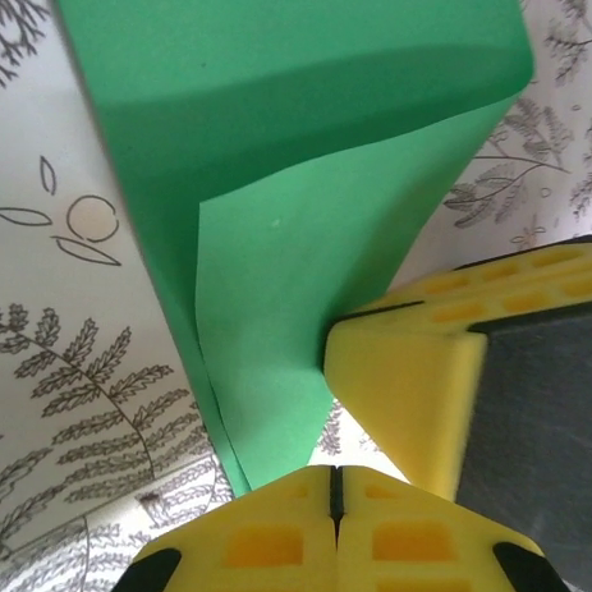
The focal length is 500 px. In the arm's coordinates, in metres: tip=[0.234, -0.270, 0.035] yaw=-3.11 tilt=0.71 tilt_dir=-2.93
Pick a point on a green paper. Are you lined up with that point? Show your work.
Green paper: pixel (317, 122)
Going straight down, the gripper lands at: (268, 437)
Error right in the picture: about 0.016 m
Error up in the picture: about 0.067 m
Picture right, in the arm's axes = (cos(yaw), sin(yaw)) = (cos(-3.11), sin(-3.11)) = (-1.000, -0.032)
Picture up, in the arm's axes = (-sin(yaw), cos(yaw)) = (0.032, -1.000)
Move = error right * picture right + error up * picture up = 0.016 * (-1.000, -0.032) + 0.067 * (0.032, -1.000) = (-0.014, -0.068) m
Goal = tip + move = (0.234, -0.270) + (-0.014, -0.068) = (0.220, -0.338) m
Distance to move = sqrt((-0.014)^2 + (-0.068)^2) = 0.069 m
Lined up (within 0.02 m)? 0.069 >= 0.02, so no
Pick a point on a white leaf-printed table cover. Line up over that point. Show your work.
White leaf-printed table cover: pixel (62, 448)
Going straight down, the gripper lands at: (268, 437)
Error right in the picture: about -0.040 m
Error up in the picture: about 0.015 m, ignoring height (the point only appears below the landing spot because of the viewpoint)
Picture right, in the arm's axes = (cos(yaw), sin(yaw)) = (cos(-3.11), sin(-3.11)) = (-1.000, -0.032)
Picture up, in the arm's axes = (-sin(yaw), cos(yaw)) = (0.032, -1.000)
Move = error right * picture right + error up * picture up = -0.040 * (-1.000, -0.032) + 0.015 * (0.032, -1.000) = (0.040, -0.014) m
Goal = tip + move = (0.234, -0.270) + (0.040, -0.014) = (0.274, -0.284) m
Distance to move = sqrt(0.040^2 + (-0.014)^2) = 0.042 m
Lined up before moving (within 0.02 m)? 0.042 >= 0.02, so no
